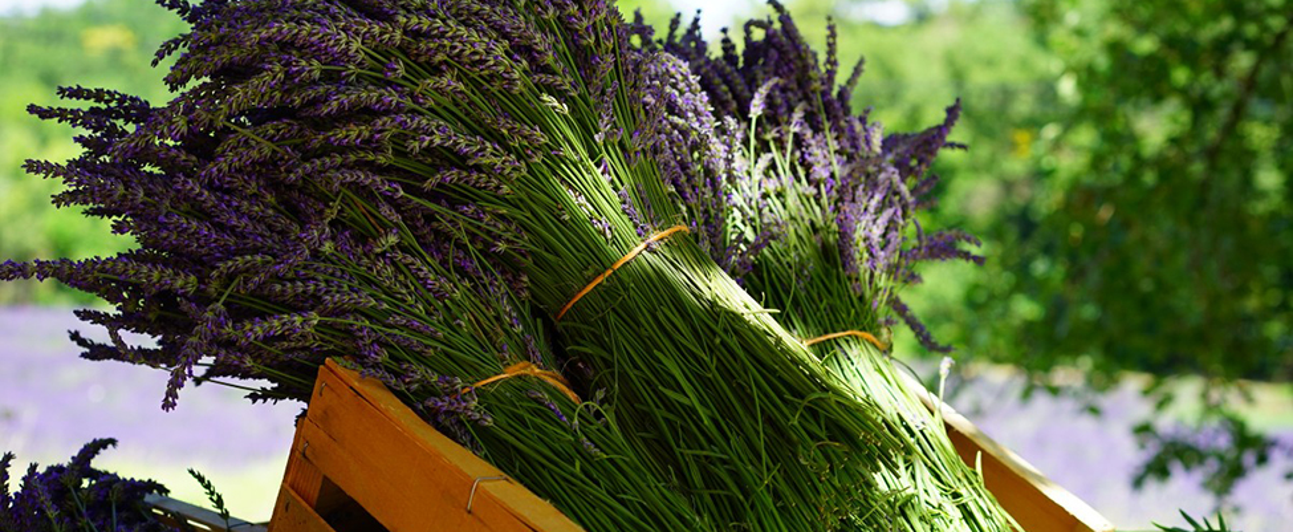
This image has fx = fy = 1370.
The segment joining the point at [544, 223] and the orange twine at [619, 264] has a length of 49 millimetres.
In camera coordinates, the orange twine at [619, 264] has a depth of 780 millimetres.
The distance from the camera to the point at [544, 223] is 778 millimetres.
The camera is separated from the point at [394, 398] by 734 millimetres.
